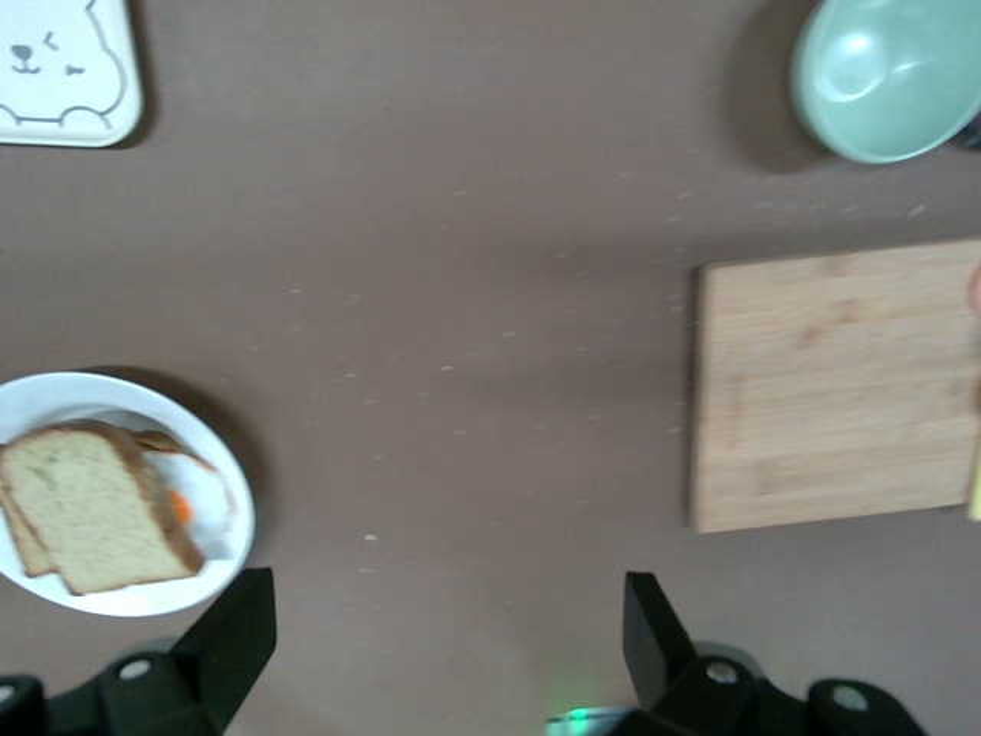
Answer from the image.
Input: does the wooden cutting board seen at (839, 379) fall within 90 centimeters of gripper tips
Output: yes
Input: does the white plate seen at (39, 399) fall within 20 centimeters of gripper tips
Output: no
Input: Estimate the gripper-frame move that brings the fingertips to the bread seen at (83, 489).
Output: 28.7 centimeters left, 5.8 centimeters down and 26.3 centimeters forward
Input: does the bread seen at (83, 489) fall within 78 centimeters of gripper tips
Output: yes
